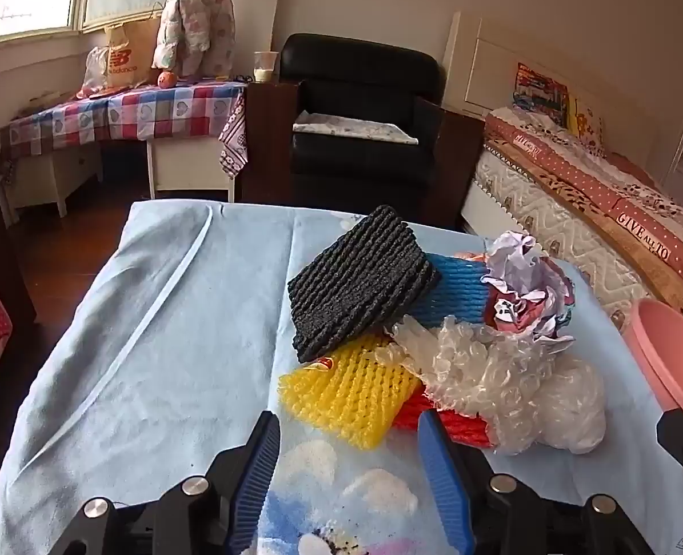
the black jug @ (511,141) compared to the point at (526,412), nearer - Not found.
